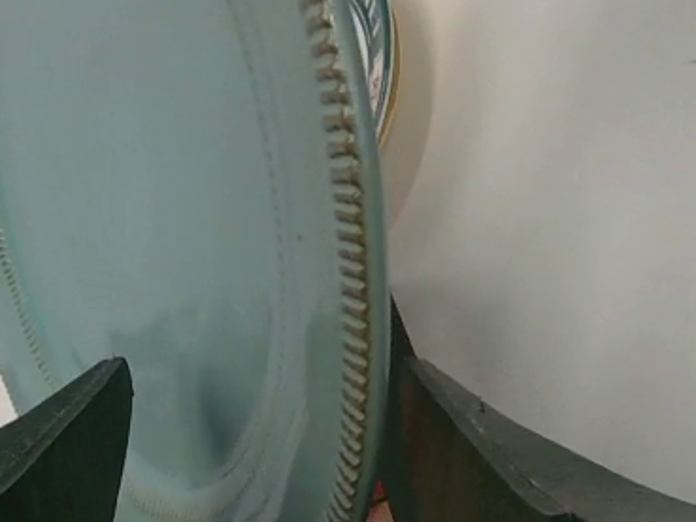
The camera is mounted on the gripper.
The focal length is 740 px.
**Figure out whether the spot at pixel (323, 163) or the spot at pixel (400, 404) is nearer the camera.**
The spot at pixel (323, 163)

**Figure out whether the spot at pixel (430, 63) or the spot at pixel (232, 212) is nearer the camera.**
The spot at pixel (232, 212)

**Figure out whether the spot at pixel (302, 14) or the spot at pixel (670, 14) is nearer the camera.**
The spot at pixel (302, 14)

